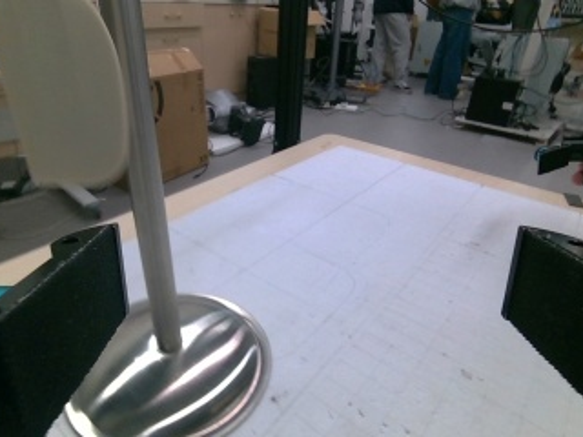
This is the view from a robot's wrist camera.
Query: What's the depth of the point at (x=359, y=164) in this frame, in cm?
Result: Somewhere near 66.6 centimetres.
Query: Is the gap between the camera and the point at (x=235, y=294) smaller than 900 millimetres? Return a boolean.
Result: True
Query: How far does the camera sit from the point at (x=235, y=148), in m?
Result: The camera is 2.536 metres from the point at (x=235, y=148).
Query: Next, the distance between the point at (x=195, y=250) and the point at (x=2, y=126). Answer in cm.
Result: Estimated: 172.0 centimetres.
